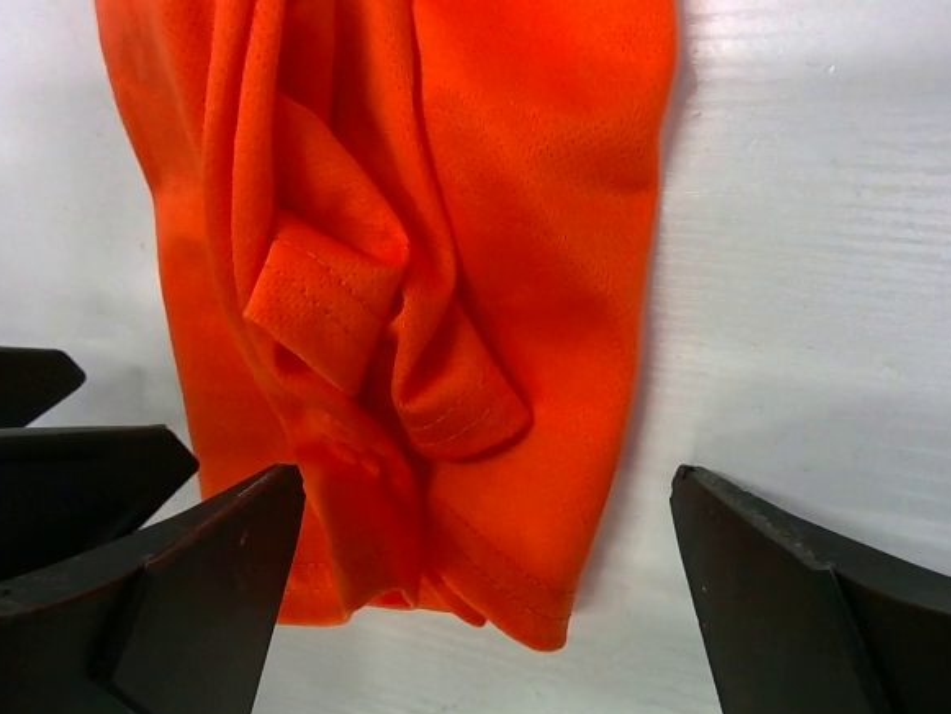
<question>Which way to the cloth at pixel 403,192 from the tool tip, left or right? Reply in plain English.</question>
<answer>To line up with the cloth at pixel 403,192, the gripper must shift left.</answer>
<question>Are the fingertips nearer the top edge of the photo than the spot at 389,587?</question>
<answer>Yes.</answer>
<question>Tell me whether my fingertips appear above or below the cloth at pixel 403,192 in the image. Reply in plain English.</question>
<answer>The fingertips appear below the cloth at pixel 403,192 in the image.</answer>
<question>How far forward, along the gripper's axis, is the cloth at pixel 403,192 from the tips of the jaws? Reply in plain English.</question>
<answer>Moving straight along its axis, the tool tip reaches the level of the cloth at pixel 403,192 after 4.3 cm.</answer>
